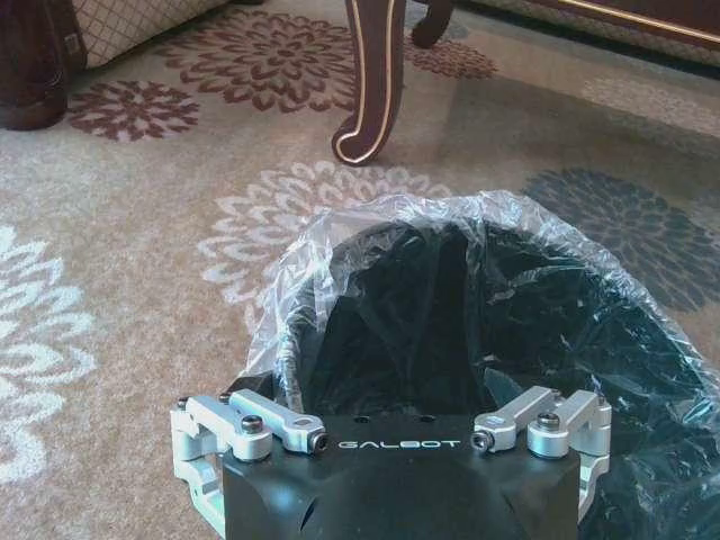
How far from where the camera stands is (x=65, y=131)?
27.89 inches

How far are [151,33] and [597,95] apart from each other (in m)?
1.139

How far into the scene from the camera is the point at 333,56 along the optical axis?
43.27 inches

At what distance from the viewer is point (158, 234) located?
23.16 inches

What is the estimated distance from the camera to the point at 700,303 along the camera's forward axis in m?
0.676

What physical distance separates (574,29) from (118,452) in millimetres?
1840

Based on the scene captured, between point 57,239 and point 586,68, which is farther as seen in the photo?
point 586,68

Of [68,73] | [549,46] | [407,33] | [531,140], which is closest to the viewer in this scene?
[68,73]

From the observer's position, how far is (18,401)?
41.2cm

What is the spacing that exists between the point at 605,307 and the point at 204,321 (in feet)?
1.336

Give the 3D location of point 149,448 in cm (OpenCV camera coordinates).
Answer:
(-19.4, 15.7, 40.2)

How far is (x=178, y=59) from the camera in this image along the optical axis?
37.36 inches

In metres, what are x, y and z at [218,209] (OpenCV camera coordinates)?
(-0.206, -0.096, 0.642)

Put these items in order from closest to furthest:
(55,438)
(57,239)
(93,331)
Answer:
(55,438), (93,331), (57,239)

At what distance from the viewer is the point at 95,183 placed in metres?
0.635

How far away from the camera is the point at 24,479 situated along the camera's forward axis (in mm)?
369

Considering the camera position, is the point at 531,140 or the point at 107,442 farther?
the point at 531,140

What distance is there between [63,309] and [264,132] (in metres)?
0.463

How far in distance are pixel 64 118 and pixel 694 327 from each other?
1.037 meters

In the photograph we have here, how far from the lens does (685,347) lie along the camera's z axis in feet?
0.753

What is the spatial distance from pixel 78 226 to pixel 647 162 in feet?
3.635

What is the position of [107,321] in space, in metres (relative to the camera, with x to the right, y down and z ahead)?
(-0.280, 0.049, 0.486)

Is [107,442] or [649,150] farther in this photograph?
[649,150]
